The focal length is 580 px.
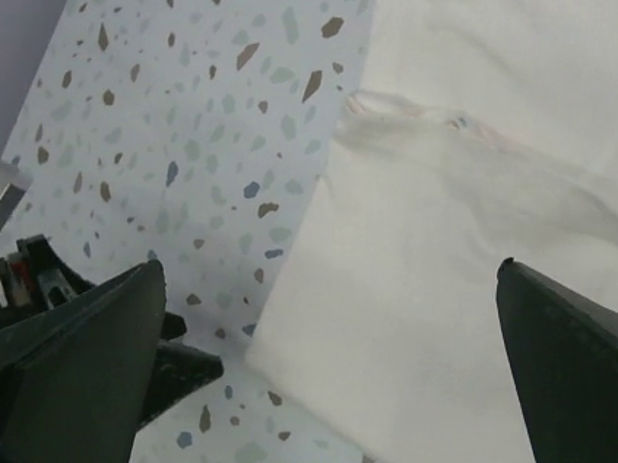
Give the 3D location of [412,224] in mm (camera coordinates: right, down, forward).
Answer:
(66, -5, 365)

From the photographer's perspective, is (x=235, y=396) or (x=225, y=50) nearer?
(x=235, y=396)

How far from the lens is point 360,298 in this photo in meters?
0.38

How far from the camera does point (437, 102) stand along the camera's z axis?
365 mm

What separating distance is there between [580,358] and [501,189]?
0.25 meters

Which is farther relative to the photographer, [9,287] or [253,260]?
[253,260]

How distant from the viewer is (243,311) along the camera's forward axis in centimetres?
43.1

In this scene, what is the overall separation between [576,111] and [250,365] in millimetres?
275

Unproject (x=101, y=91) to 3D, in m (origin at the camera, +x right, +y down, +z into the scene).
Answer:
(-0.200, -0.136, 0.557)

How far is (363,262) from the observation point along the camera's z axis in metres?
0.38

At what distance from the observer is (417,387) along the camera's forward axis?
13.82 inches

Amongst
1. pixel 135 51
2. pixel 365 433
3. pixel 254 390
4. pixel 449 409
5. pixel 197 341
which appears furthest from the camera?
pixel 135 51

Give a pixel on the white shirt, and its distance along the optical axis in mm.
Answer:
(513, 67), 340 mm

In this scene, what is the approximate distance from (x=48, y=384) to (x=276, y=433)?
0.33 meters

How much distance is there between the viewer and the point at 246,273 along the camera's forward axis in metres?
0.43

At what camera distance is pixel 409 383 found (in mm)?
354

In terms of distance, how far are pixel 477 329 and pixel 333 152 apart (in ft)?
0.51

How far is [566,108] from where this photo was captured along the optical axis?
32.1cm
